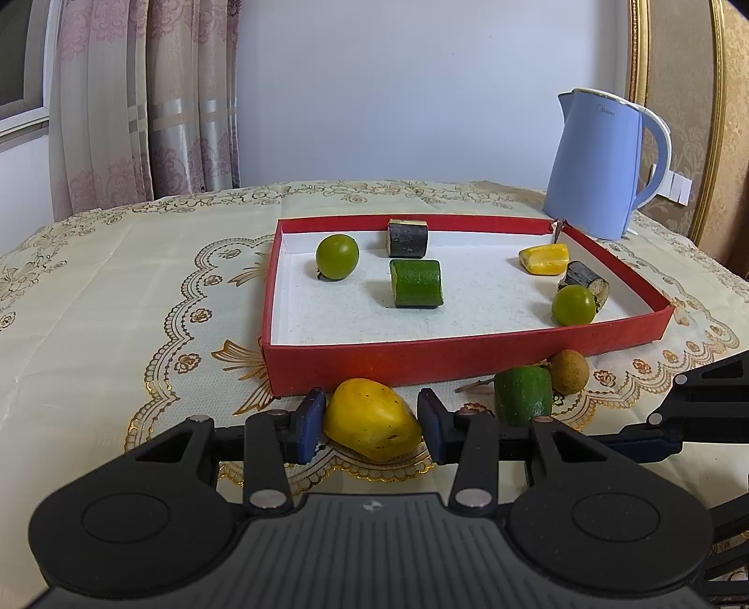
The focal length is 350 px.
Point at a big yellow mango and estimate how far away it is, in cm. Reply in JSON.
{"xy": [371, 419], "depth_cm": 13.3}
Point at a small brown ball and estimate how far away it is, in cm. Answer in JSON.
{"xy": [569, 372], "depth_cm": 17.8}
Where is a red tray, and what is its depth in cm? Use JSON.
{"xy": [421, 360], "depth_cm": 17.3}
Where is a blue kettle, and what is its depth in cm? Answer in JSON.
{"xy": [603, 163], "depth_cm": 40.6}
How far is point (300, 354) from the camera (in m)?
0.159
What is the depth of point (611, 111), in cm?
35.9
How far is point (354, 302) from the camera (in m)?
0.251
